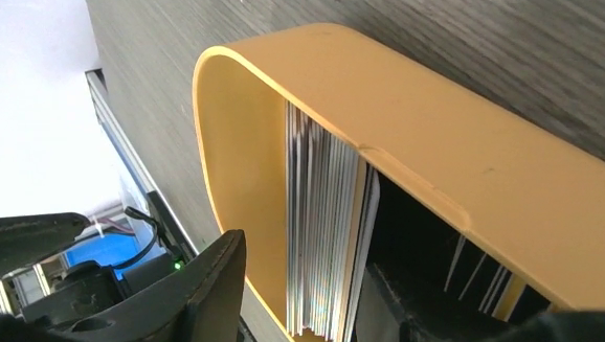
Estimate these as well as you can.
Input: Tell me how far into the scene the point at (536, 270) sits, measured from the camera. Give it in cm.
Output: 6.3 centimeters
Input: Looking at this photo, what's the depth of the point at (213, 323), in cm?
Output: 9.2 centimeters
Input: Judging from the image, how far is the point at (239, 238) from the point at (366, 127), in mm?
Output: 60 millimeters
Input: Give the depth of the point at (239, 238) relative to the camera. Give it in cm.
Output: 13.2 centimeters
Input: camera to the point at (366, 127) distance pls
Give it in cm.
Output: 9.0 centimeters
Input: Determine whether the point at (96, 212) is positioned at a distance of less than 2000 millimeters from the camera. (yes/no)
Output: yes
